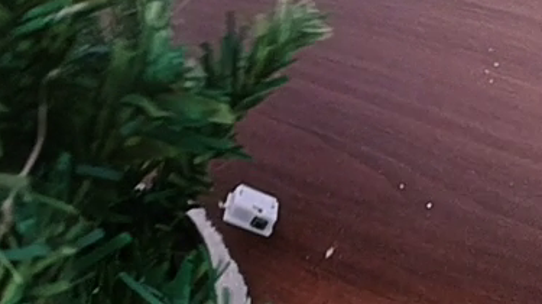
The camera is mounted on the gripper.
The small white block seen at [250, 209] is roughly 0.03 m across.
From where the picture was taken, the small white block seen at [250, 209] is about 0.27 m away.
